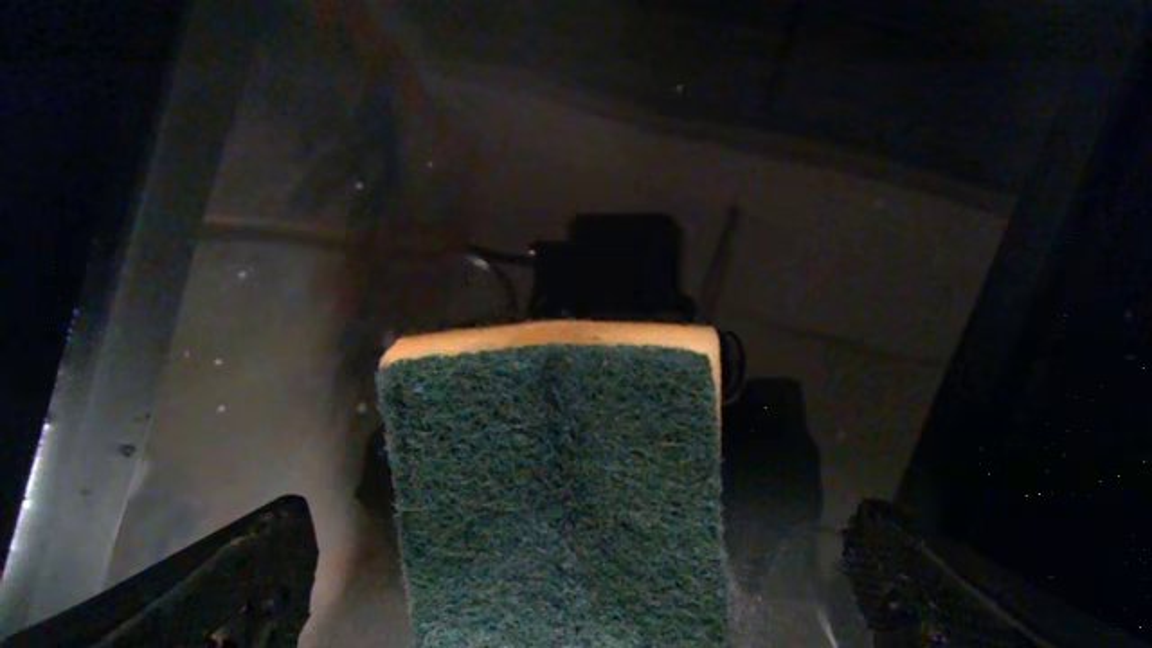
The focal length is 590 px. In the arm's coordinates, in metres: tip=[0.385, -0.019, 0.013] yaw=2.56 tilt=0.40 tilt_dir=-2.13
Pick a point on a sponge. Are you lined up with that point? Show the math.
Sponge: pixel (555, 468)
Where the gripper would land: (574, 532)
Gap right in the image ≈ -0.003 m
Gap up in the image ≈ 0.012 m
Image right, in the arm's axes = (cos(yaw), sin(yaw)) = (cos(2.56), sin(2.56)) = (-0.836, 0.549)
Image up, in the arm's axes = (-sin(yaw), cos(yaw)) = (-0.549, -0.836)
Move = gap right · image right + gap up · image up = -0.003 · (-0.836, 0.549) + 0.012 · (-0.549, -0.836) = (-0.004, -0.012) m
Target = tip + move = (0.385, -0.019) + (-0.004, -0.012) = (0.381, -0.031) m
Distance to move = √((-0.004)² + (-0.012)²) = 0.013 m
Lined up (within 0.02 m)? 0.013 < 0.02, so yes
